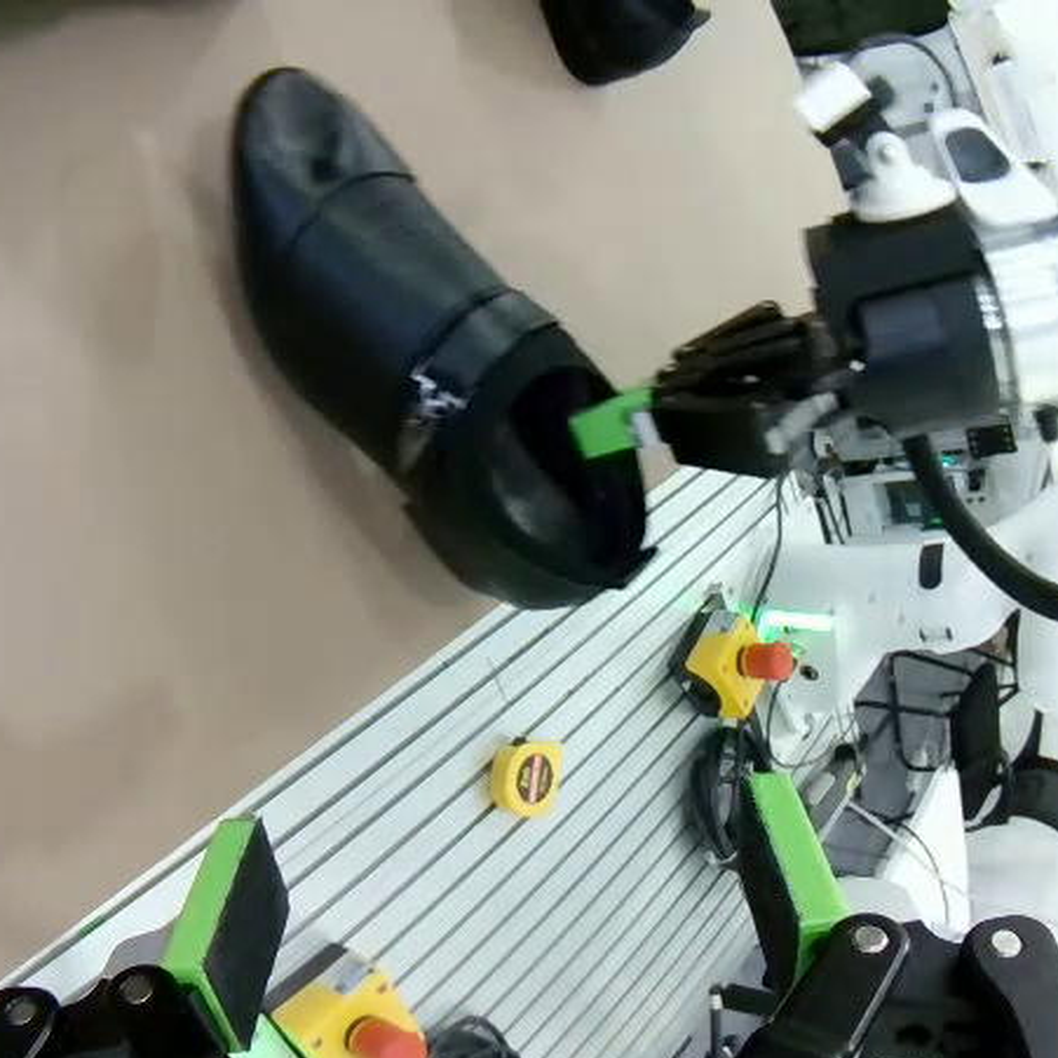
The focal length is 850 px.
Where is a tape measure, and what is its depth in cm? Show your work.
Pixel: (524, 775)
Opposite edges: (525, 740), (525, 817)
Apparent size = 817 - 740 = 77 px
Actual size ≈ 6.1 cm
Depth = focal length × actual size / apparent size = 850 × 6.1 / 77 = 67.3 cm
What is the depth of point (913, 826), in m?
1.03
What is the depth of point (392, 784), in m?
0.58
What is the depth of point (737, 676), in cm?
77.8
